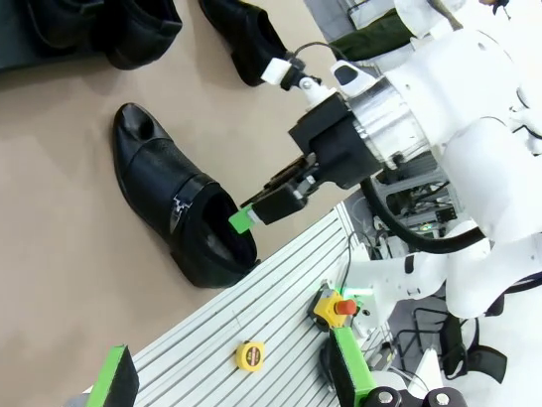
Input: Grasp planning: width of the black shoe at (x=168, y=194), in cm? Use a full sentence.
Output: The black shoe at (x=168, y=194) measures 10cm across.
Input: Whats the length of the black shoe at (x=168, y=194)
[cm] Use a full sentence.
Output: Taking its longest dimension, the black shoe at (x=168, y=194) measures about 26cm.
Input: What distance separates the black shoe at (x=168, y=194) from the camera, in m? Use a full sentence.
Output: In this image, the depth of the black shoe at (x=168, y=194) is roughly 0.42m.
